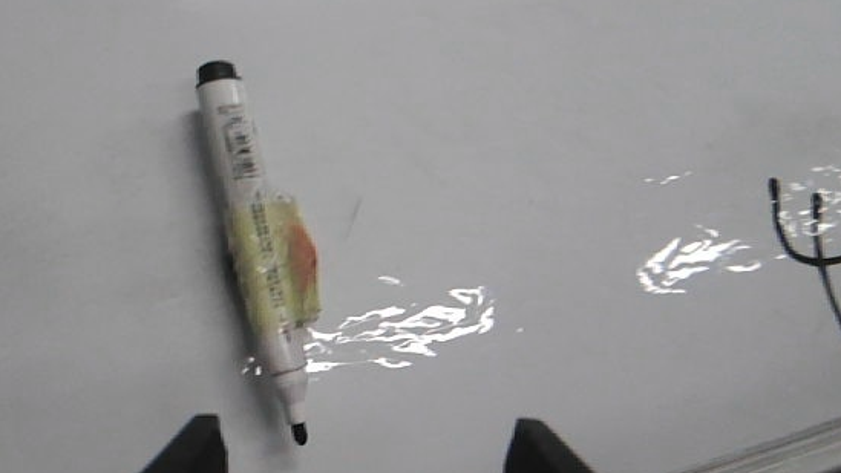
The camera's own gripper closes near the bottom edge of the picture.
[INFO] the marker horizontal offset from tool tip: 0.029 m left
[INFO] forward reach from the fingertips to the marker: 0.132 m
